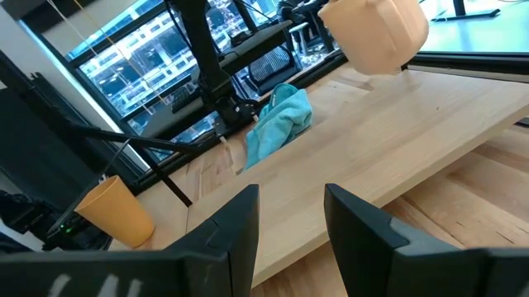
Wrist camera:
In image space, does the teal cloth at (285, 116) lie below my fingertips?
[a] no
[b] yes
[a]
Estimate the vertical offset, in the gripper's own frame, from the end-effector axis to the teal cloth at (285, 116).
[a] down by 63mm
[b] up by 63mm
[a]
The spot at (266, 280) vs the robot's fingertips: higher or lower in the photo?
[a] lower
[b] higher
[a]
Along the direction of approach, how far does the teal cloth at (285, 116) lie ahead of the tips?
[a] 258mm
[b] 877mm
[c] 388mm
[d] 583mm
[c]
